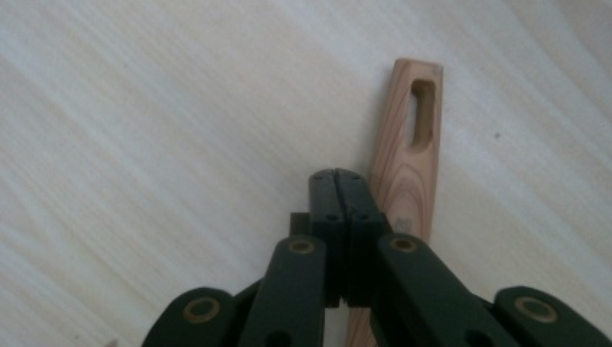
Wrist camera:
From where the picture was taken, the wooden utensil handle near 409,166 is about 11 cm away.
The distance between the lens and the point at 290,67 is 11 cm.
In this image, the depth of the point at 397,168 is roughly 11 cm.
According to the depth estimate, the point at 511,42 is 11 cm from the camera.
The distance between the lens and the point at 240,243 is 12 cm.
